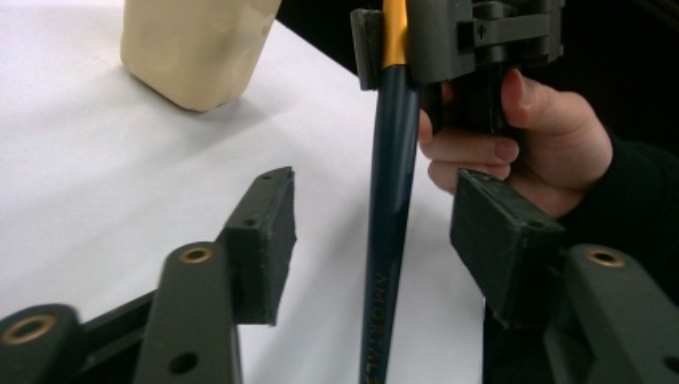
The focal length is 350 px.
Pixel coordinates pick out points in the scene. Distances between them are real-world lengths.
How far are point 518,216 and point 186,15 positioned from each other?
0.789ft

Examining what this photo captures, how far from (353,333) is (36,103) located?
0.24 meters

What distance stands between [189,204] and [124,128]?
0.242 feet

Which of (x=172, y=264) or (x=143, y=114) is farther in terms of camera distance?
(x=143, y=114)

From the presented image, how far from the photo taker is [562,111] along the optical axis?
186 millimetres

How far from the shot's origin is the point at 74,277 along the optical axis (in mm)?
160

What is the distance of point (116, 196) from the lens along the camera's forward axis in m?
0.20

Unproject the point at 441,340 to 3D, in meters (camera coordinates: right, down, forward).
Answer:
(0.071, 0.104, 0.243)

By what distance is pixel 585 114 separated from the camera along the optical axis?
195mm

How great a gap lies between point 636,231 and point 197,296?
280mm

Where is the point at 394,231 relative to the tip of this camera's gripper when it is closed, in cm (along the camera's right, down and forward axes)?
(1.0, 1.2, 1.1)

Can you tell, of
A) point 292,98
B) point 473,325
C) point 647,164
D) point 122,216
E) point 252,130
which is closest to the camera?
point 122,216

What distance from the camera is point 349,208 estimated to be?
0.29 metres

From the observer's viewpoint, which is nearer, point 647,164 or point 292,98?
point 647,164

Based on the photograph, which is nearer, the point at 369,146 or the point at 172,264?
the point at 172,264

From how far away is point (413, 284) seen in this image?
269 millimetres

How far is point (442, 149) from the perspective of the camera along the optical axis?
206mm

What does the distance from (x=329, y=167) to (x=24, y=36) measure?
0.24 meters

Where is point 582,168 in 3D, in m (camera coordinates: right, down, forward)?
(0.150, -0.015, 0.213)

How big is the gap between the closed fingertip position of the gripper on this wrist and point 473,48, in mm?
66

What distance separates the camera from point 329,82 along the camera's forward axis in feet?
1.46

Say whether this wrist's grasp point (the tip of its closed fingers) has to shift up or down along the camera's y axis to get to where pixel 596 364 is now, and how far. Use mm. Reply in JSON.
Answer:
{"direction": "down", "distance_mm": 26}

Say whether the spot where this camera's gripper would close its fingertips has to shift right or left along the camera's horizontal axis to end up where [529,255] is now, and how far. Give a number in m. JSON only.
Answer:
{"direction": "right", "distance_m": 0.031}

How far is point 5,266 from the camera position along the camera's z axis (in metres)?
0.15

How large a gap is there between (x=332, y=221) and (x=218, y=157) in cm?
9.9

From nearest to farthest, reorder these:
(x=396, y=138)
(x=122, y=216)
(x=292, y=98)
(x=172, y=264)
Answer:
(x=172, y=264) → (x=396, y=138) → (x=122, y=216) → (x=292, y=98)

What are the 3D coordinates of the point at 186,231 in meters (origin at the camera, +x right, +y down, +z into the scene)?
(-0.090, 0.023, 0.205)
